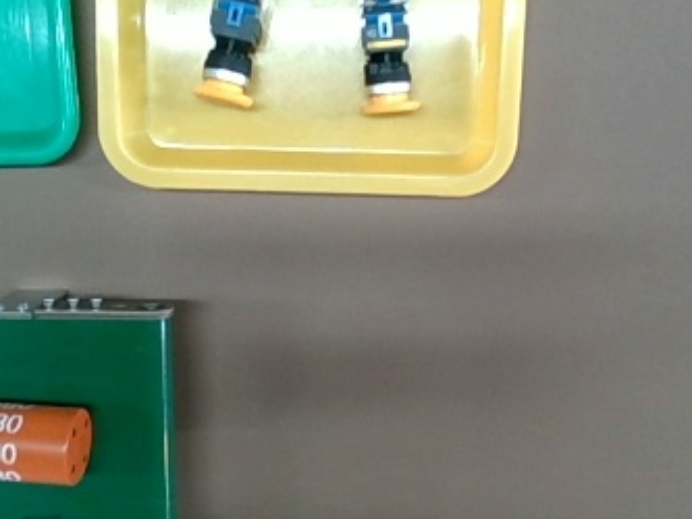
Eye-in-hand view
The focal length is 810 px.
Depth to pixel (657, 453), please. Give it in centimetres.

I'd estimate 57cm.

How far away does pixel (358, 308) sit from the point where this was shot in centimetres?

Depth: 56cm.

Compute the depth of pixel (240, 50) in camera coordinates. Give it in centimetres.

49cm, roughly.

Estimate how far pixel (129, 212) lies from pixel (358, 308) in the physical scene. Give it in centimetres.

It comes to 17cm.

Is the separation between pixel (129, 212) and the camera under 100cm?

yes

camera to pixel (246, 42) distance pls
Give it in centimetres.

That's 49cm.

